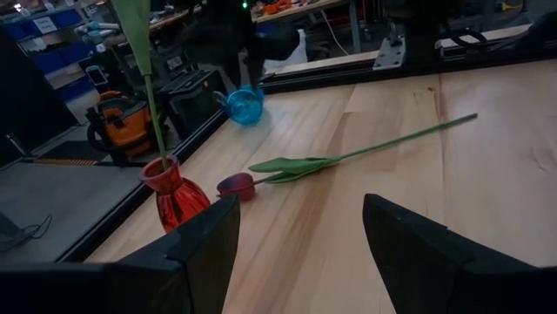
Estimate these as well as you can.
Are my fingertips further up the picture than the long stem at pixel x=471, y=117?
no
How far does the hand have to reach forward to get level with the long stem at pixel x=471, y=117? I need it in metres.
0.251 m
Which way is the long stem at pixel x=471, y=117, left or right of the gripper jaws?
right
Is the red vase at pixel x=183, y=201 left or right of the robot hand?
left
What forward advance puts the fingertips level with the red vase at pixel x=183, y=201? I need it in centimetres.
13.1 cm
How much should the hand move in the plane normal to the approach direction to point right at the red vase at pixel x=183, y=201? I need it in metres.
left: 0.099 m, down: 0.068 m
